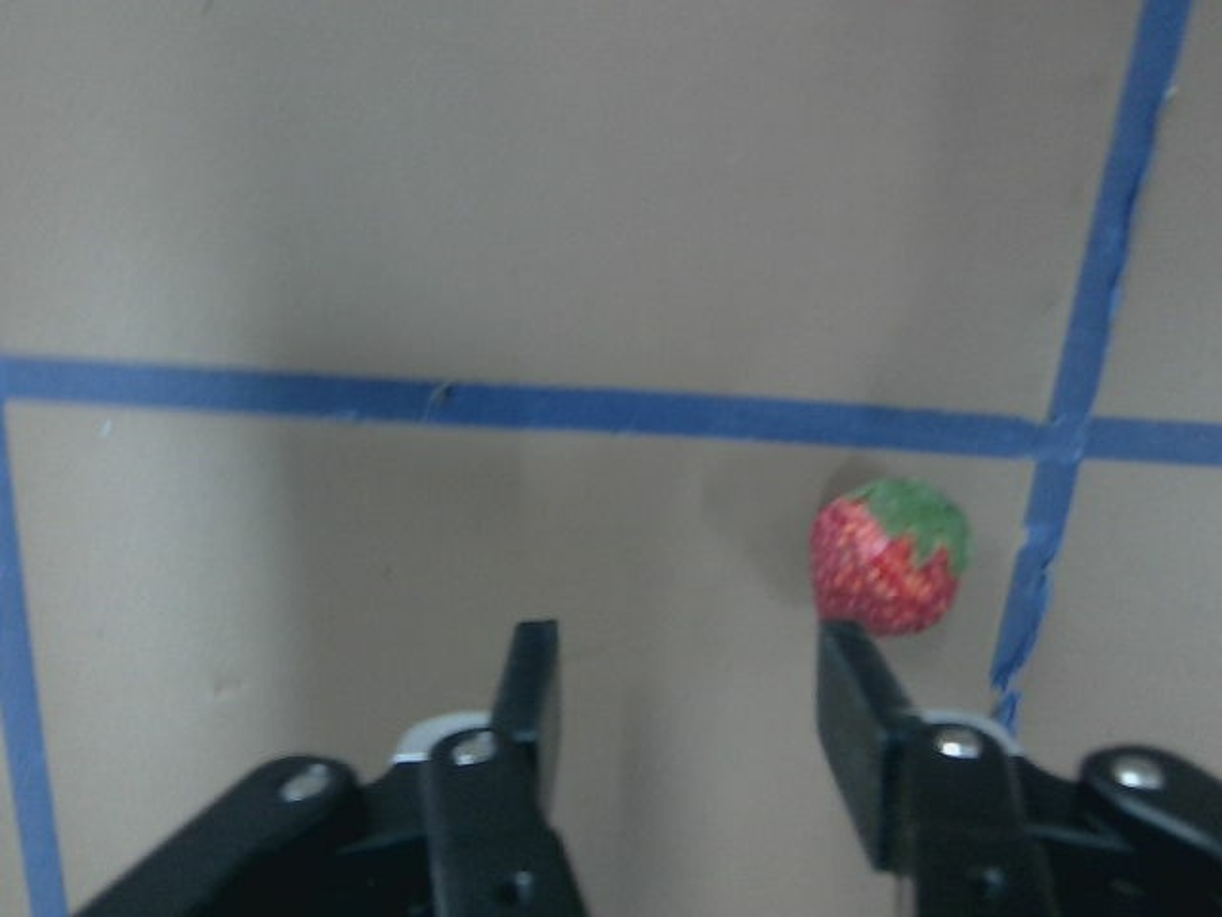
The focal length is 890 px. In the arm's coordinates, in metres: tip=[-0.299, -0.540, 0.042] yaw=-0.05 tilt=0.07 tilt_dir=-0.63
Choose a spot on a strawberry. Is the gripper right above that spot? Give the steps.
Strawberry: at (888, 543)
Spot straight below the gripper: (668, 573)
Error right in the picture ≈ 0.043 m
Error up in the picture ≈ 0.014 m
Picture right, in the arm's axes = (cos(yaw), sin(yaw)) = (cos(-0.05), sin(-0.05)) = (0.999, -0.050)
Picture up, in the arm's axes = (-sin(yaw), cos(yaw)) = (0.050, 0.999)
Move = error right × picture right + error up × picture up = 0.043 × (0.999, -0.050) + 0.014 × (0.050, 0.999) = (0.044, 0.012) m
Goal = tip + move = (-0.299, -0.540) + (0.044, 0.012) = (-0.255, -0.528) m
Distance to move = √(0.044² + 0.012²) = 0.046 m
Lined up (within 0.02 m)? 0.046 ≥ 0.02, so no
